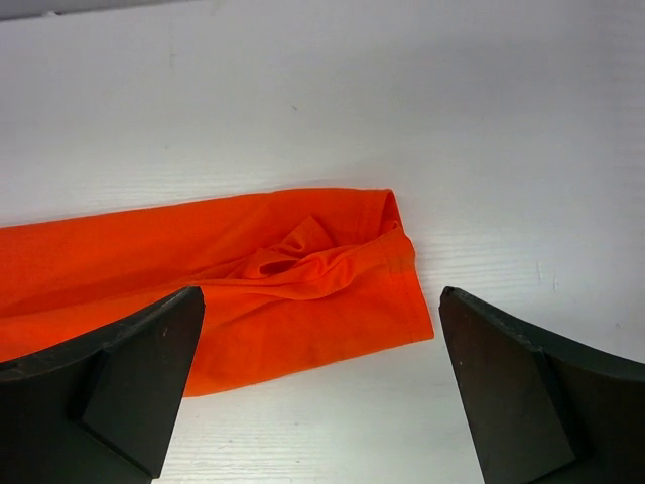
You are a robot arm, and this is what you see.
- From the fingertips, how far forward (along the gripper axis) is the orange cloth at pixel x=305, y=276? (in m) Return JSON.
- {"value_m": 0.063}
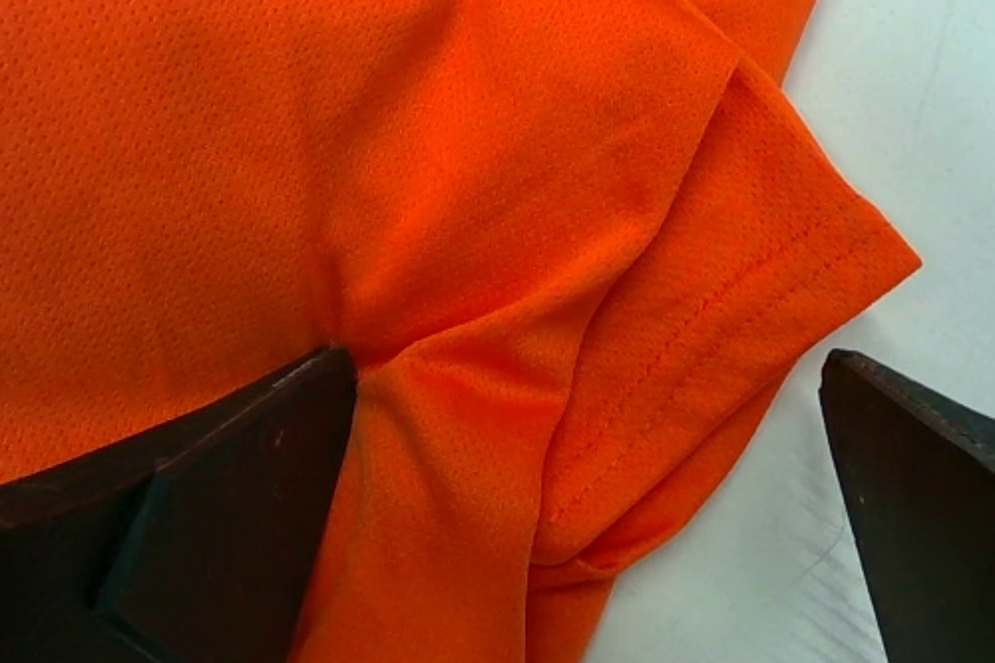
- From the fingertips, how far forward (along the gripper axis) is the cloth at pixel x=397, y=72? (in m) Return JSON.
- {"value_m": 0.025}
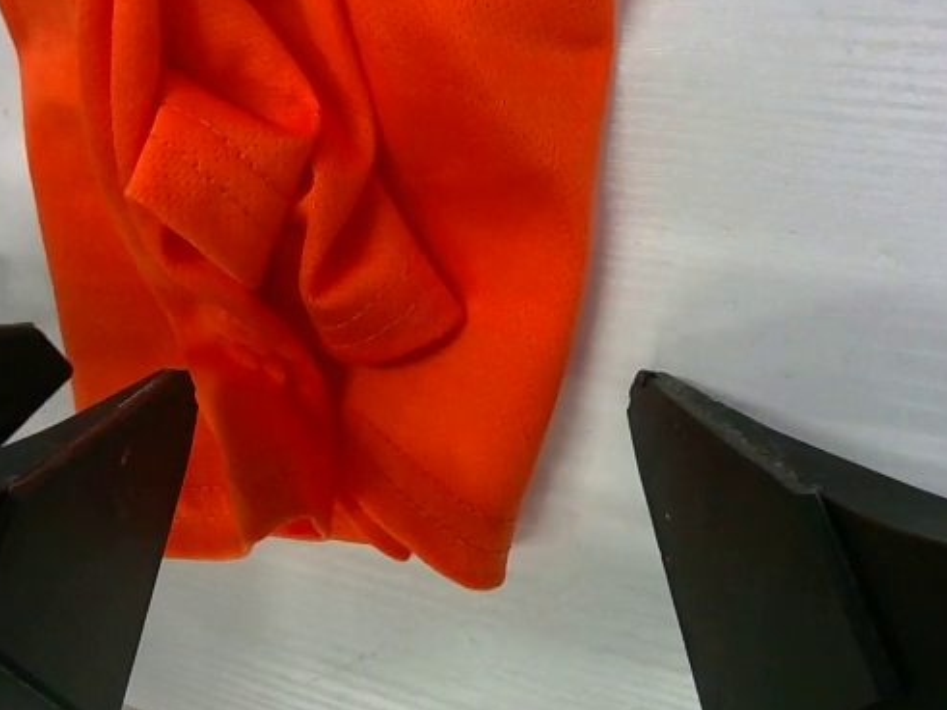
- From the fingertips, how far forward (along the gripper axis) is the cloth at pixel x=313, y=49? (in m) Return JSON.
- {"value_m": 0.043}
